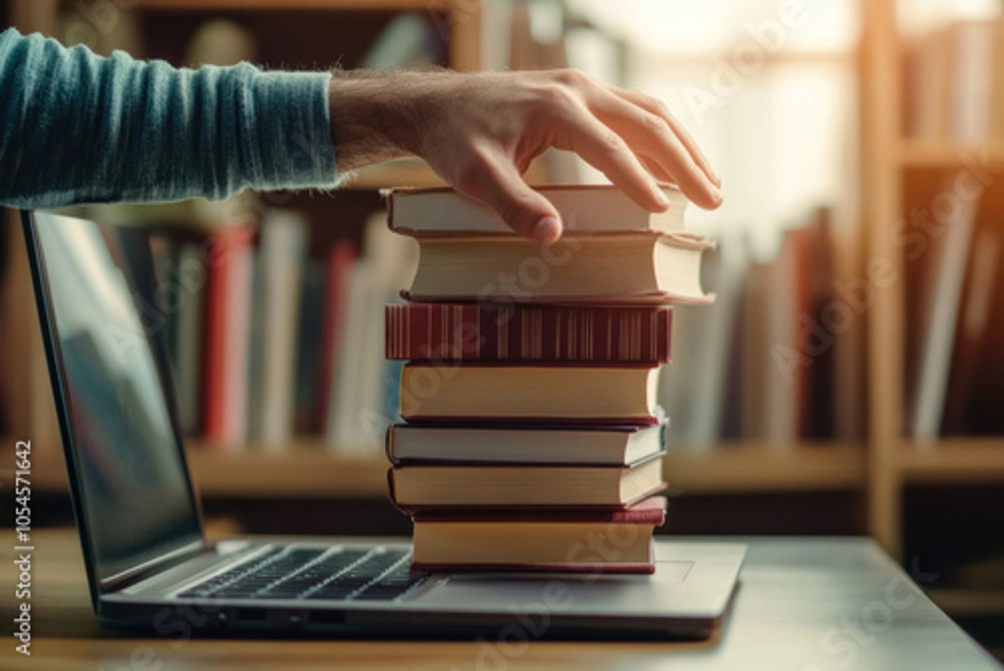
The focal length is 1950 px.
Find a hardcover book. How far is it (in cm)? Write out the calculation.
Position in the image: (561, 270)
Edge pixels: (416, 274), (697, 270)
Apparent span = √((697 - 416)² + (274 - 270)²) = 281 px
Real span ≈ 15.5 cm
Depth = focal length · real span / apparent span = 1950 · 15.5 / 281 = 107.6 cm
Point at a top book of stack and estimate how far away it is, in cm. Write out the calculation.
Position in the image: (565, 199)
Edge pixels: (390, 213), (685, 207)
Apparent span = √((685 - 390)² + (213 - 207)²) = 295 px
Real span ≈ 16.3 cm
Depth = focal length · real span / apparent span = 1950 · 16.3 / 295 = 107.7 cm
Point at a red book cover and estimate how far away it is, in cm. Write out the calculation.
Position in the image: (529, 332)
Edge pixels: (386, 330), (669, 334)
Apparent span = √((669 - 386)² + (334 - 330)²) = 283 px
Real span ≈ 15.6 cm
Depth = focal length · real span / apparent span = 1950 · 15.6 / 283 = 107.5 cm
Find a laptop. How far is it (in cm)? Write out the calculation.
Position in the image: (270, 569)
Edge pixels: (53, 388), (703, 635)
Apparent span = √((703 - 53)² + (635 - 388)²) = 695 px
Real span ≈ 38.6 cm
Depth = focal length · real span / apparent span = 1950 · 38.6 / 695 = 108.3 cm
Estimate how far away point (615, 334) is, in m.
1.076
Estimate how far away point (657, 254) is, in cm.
107.2
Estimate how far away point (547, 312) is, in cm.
107.5
